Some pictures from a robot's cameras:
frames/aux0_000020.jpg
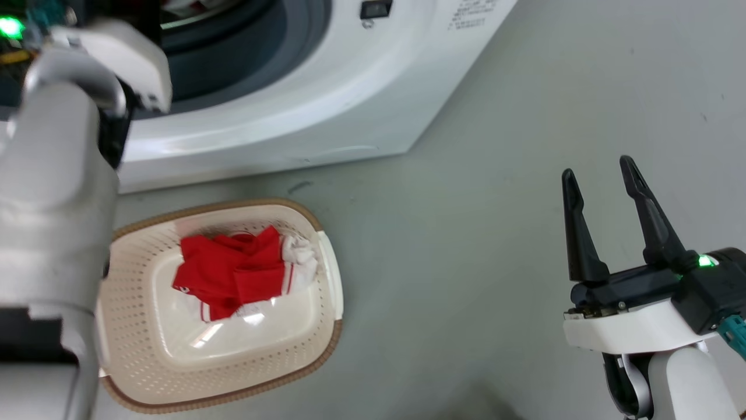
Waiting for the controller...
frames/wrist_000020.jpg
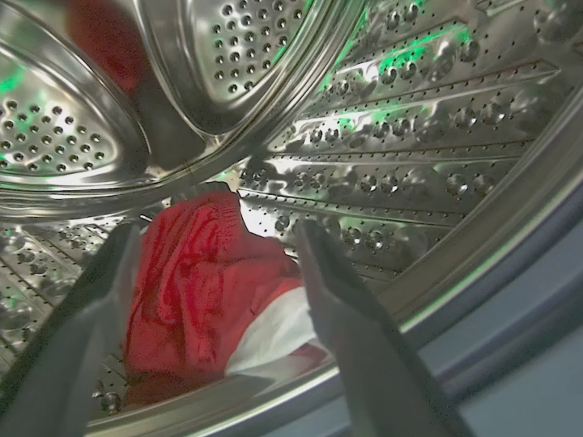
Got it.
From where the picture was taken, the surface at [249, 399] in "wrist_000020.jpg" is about 18.7 cm away.
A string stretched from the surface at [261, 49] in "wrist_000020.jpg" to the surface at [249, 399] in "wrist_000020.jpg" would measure 31.7 cm.
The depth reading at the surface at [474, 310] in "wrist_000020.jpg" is 16.4 cm.
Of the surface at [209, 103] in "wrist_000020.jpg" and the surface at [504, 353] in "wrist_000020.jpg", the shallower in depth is the surface at [504, 353] in "wrist_000020.jpg".
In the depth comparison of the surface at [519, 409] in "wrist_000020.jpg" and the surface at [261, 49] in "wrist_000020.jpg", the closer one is the surface at [519, 409] in "wrist_000020.jpg".
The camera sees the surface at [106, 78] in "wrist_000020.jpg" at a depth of 34.6 cm.
